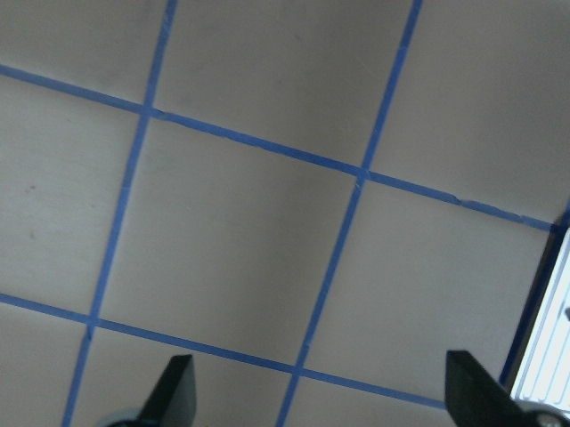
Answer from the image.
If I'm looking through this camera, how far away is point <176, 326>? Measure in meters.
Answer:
0.466 meters
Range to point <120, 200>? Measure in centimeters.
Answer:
44.2 centimeters
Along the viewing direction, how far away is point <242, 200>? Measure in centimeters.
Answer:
44.7 centimeters
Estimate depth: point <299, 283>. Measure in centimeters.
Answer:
46.5 centimeters
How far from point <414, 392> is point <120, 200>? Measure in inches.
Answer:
15.9 inches
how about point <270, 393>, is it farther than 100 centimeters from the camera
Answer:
No
